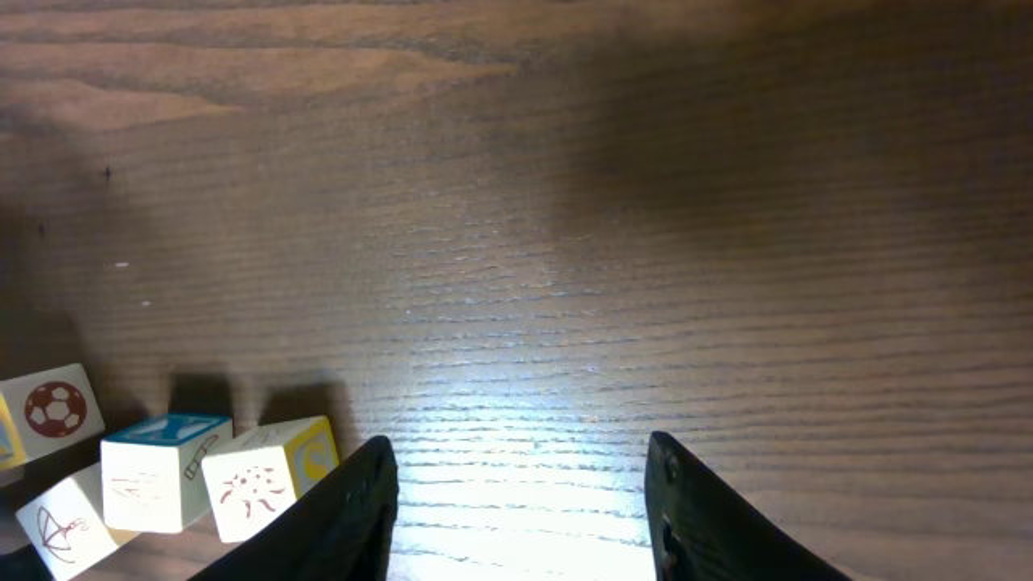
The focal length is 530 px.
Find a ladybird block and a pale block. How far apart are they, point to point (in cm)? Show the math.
Ladybird block: pixel (52, 418), depth ≈ 19.2 cm
Pale block: pixel (155, 493), depth ≈ 17.5 cm
Difference across the image ≈ 5.4 cm
Depth difference = 19.2 - 17.5 = 1.7 cm
Total distance = √(difference across the image² + depth difference²) = √(5.4² + 1.7²) = 5.7 cm
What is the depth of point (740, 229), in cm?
16.9
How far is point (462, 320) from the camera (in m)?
0.185
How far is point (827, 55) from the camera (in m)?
0.161
